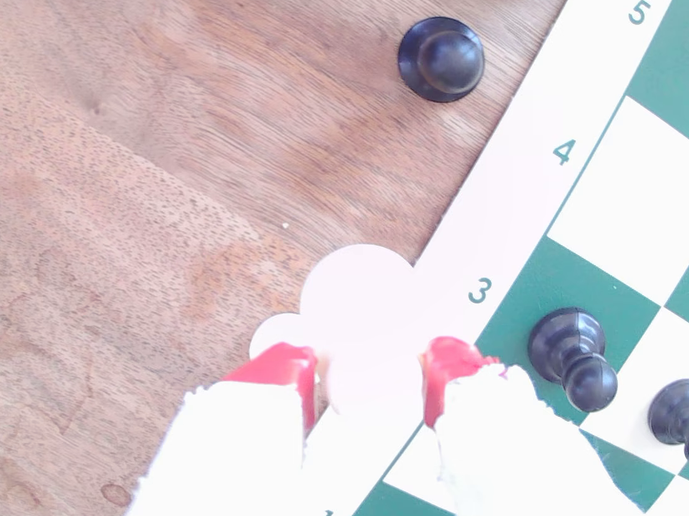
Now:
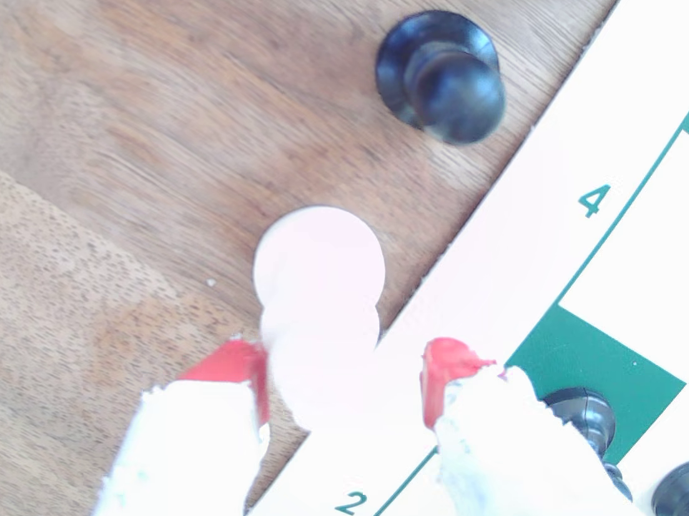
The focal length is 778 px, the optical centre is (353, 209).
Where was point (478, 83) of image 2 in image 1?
[460, 47]
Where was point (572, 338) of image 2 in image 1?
[561, 264]
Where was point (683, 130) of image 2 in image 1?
[627, 95]
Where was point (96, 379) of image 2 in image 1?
[192, 313]
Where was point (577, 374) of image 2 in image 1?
[568, 296]
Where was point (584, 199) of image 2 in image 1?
[557, 151]
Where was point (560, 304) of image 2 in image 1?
[548, 235]
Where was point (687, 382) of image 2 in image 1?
[661, 306]
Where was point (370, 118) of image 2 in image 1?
[396, 96]
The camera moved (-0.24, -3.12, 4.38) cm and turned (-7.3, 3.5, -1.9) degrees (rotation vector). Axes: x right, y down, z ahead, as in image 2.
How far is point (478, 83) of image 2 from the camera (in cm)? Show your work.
Match in image 1: (460, 47)
Lens distortion: small
With the camera's turn undone = (460, 47) rotated by (7.3, -3.5, 1.9) degrees = (422, -55)
Disparity in y = -55 − 83 = -138 px
Pixels from centre = -55 − 209 = -264 px
Depth = (focal length × move down − pixels from centre × move ahead) ÷ disparity = (778 × (-3.12) − (-264) × 4.38) ÷ (-138) = (-2427.36 − (-1156.32)) ÷ (-138) = -1271.04 ÷ (-138) = 9.2 cm
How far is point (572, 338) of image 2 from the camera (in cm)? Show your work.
Match in image 1: (561, 264)
Lens distortion: too large to triangulate
Depth ≈ 13.1 cm
